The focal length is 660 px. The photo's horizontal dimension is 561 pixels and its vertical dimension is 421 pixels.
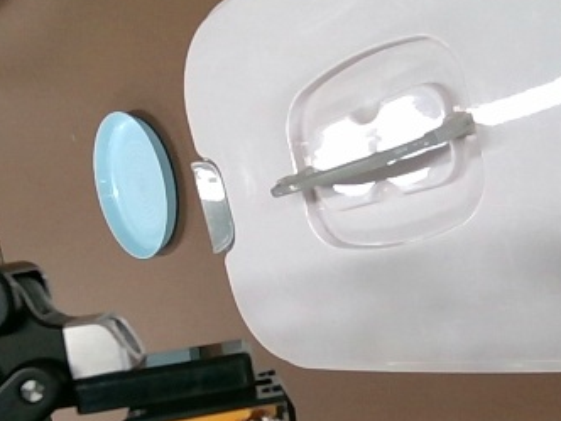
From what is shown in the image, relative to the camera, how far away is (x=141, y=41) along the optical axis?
80.4cm

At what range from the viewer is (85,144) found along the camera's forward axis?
972 mm

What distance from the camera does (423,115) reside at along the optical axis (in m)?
0.312

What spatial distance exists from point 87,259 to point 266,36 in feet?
2.430

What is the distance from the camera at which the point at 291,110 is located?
0.385 metres

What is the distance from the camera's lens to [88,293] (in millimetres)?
1074

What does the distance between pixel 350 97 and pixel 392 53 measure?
0.037 meters

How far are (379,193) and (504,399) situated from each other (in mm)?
238

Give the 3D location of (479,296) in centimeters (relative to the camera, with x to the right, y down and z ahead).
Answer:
(9.4, 4.1, 30.1)

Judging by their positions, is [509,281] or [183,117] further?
[183,117]

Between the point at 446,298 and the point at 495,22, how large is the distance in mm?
130

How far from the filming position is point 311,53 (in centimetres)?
36.4

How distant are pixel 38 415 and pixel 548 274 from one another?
0.219 metres

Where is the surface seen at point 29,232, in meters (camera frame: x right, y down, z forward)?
(-0.448, 0.042, 1.226)

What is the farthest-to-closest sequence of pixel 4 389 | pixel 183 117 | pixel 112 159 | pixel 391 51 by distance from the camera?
pixel 112 159 > pixel 183 117 > pixel 391 51 > pixel 4 389

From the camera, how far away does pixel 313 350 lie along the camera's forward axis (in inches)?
16.04

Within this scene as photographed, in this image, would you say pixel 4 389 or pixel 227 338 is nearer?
pixel 4 389

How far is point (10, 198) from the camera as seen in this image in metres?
1.268

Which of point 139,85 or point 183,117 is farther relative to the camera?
point 139,85

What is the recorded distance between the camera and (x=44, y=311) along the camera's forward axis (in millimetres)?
124

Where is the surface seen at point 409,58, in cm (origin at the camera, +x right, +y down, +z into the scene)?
(6.2, -7.2, 31.6)

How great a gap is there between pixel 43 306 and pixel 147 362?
2.2 centimetres

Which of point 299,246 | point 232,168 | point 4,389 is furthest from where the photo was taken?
point 232,168
